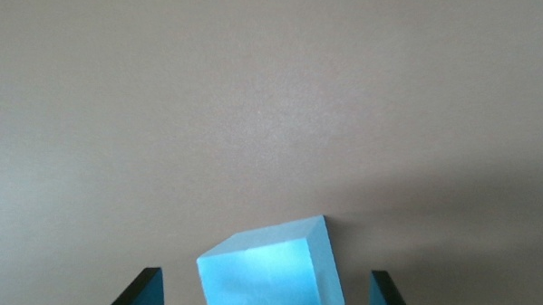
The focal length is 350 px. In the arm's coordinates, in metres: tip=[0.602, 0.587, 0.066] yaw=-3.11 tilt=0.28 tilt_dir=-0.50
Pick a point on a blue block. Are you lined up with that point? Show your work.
Blue block: at (270, 283)
Spot straight below the gripper: (269, 277)
Gap right in the picture ≈ 0.002 m
Gap up in the picture ≈ -0.001 m
Picture right, in the arm's axes = (cos(yaw), sin(yaw)) = (cos(-3.11), sin(-3.11)) = (-1.000, -0.032)
Picture up, in the arm's axes = (-sin(yaw), cos(yaw)) = (0.032, -1.000)
Move = gap right × picture right + gap up × picture up = 0.002 × (-1.000, -0.032) + (-0.001) × (0.032, -1.000) = (-0.002, 0.001) m
Goal = tip + move = (0.602, 0.587) + (-0.002, 0.001) = (0.600, 0.588) m
Length of the move = √((-0.002)² + 0.001²) = 0.002 m
Lined up (within 0.02 m)? 0.002 < 0.02, so yes
